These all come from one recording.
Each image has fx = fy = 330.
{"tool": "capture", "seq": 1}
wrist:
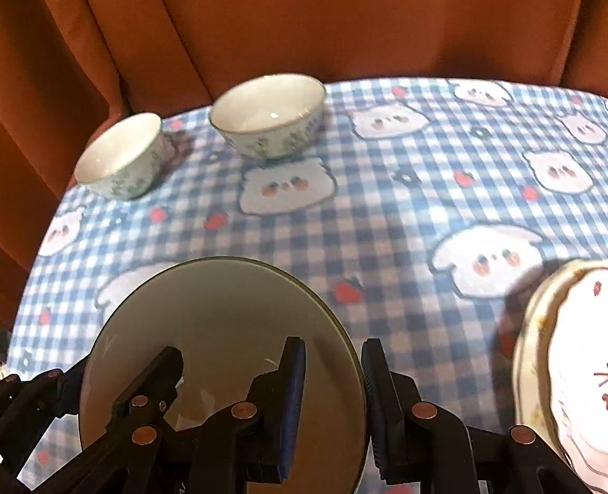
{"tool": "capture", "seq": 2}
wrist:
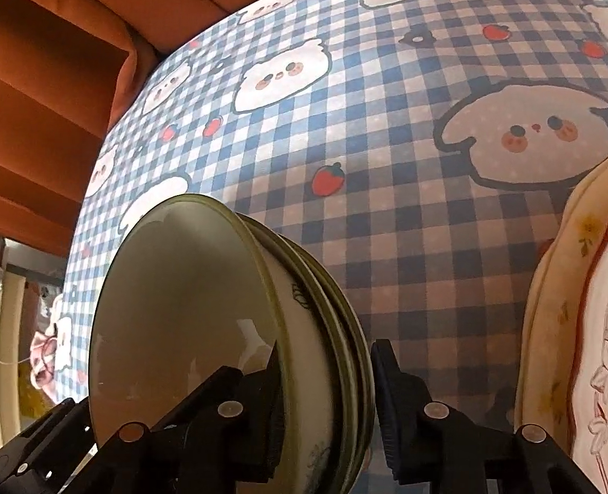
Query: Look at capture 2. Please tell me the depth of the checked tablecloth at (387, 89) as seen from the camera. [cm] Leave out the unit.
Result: 20.4
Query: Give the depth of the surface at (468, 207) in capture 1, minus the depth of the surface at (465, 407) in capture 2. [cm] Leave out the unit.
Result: 16.3
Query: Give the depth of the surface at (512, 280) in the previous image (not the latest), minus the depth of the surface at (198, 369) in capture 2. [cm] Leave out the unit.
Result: 9.9
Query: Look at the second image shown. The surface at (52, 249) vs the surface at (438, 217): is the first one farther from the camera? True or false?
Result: True.
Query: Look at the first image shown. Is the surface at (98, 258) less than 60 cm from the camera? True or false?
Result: True.
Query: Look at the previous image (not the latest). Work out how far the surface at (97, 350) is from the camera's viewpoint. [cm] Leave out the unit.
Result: 11.7
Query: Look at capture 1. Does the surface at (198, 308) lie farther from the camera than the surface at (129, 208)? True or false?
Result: False.
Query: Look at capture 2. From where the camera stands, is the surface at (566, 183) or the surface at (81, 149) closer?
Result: surface at (566, 183)
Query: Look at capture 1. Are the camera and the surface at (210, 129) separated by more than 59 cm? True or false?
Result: False.
